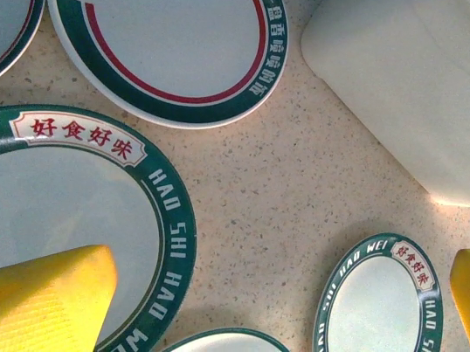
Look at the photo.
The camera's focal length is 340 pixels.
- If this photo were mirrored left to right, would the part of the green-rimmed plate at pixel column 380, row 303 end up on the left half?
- yes
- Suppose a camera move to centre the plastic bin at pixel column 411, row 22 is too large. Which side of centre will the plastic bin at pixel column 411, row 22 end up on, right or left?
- left
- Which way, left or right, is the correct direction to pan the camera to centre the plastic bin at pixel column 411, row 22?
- right
